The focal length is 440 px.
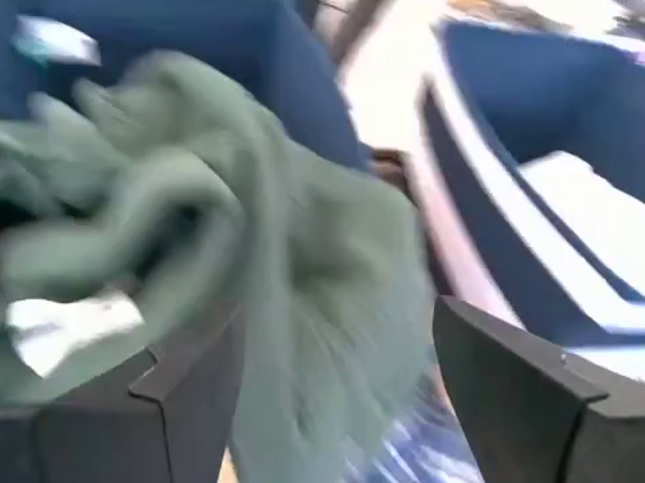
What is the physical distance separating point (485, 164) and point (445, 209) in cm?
9.7

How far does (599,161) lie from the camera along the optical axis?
58.4cm

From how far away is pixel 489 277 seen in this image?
1.375ft

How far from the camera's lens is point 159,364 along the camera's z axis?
0.219 feet

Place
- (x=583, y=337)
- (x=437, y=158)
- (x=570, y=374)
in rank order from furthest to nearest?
(x=437, y=158) > (x=583, y=337) > (x=570, y=374)

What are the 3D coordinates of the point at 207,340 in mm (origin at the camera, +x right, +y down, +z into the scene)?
(-20, 17, 76)

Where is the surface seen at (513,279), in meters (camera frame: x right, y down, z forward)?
(0.167, 0.033, 0.388)

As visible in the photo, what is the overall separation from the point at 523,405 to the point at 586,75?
661 millimetres

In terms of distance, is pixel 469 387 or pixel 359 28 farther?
pixel 359 28

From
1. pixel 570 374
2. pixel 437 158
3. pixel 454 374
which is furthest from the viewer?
pixel 437 158

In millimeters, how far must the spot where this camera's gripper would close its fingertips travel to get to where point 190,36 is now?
435

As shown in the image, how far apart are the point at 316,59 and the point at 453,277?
0.270m

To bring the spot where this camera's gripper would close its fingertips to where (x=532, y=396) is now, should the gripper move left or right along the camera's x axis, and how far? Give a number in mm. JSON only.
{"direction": "right", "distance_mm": 27}

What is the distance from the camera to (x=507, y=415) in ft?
0.257

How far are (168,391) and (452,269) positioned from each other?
46.1cm

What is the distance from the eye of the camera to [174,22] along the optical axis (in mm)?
432

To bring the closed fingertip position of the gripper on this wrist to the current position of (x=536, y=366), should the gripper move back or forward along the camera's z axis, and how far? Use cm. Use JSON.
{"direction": "back", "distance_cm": 3.9}

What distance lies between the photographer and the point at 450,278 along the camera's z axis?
0.496 m

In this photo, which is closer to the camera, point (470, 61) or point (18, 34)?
point (18, 34)

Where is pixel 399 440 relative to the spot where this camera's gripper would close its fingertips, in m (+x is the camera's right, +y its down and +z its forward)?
(0.063, 0.161, 0.285)

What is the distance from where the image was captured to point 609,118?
57.6 cm

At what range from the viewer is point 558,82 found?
594 millimetres

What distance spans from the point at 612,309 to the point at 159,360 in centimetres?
32.5

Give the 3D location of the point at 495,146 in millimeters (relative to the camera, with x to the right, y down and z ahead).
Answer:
(147, -81, 379)

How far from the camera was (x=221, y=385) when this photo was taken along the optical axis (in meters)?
0.080

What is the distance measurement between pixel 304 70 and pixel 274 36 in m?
0.094

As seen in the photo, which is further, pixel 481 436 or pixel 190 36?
pixel 190 36
